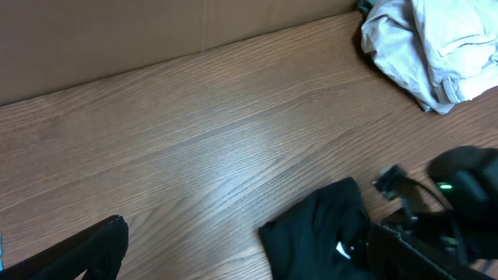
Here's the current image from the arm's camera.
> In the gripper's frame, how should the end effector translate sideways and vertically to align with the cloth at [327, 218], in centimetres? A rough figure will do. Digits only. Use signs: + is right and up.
[13, -24]
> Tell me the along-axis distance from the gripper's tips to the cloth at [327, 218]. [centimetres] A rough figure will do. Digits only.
26
